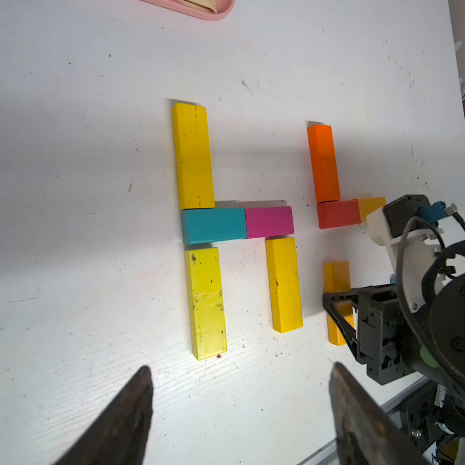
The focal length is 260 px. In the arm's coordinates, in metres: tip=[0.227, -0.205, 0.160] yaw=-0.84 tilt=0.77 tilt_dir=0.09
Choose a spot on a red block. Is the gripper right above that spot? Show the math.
Red block: at (337, 214)
Spot straight below the gripper: (153, 312)
Gap right in the image ≈ 0.208 m
Gap up in the image ≈ 0.093 m
Image right, in the arm's axes = (cos(yaw), sin(yaw)) = (cos(-0.84), sin(-0.84)) = (0.667, -0.745)
Image up, in the arm's axes = (-sin(yaw), cos(yaw)) = (0.745, 0.667)
Move = gap right × image right + gap up × image up = 0.208 × (0.667, -0.745) + 0.093 × (0.745, 0.667) = (0.208, -0.093) m
Target = tip + move = (0.227, -0.205) + (0.208, -0.093) = (0.435, -0.298) m
Distance to move = √(0.208² + (-0.093)²) = 0.228 m
Lined up (within 0.02 m)? 0.228 ≥ 0.02, so no
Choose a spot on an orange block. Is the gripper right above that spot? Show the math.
Orange block: at (322, 163)
Spot straight below the gripper: (153, 312)
Gap right in the image ≈ 0.187 m
Gap up in the image ≈ 0.149 m
Image right, in the arm's axes = (cos(yaw), sin(yaw)) = (cos(-0.84), sin(-0.84)) = (0.667, -0.745)
Image up, in the arm's axes = (-sin(yaw), cos(yaw)) = (0.745, 0.667)
Move = gap right × image right + gap up × image up = 0.187 × (0.667, -0.745) + 0.149 × (0.745, 0.667) = (0.236, -0.040) m
Target = tip + move = (0.227, -0.205) + (0.236, -0.040) = (0.463, -0.245) m
Distance to move = √(0.236² + (-0.040)²) = 0.239 m
Lined up (within 0.02 m)? 0.239 ≥ 0.02, so no
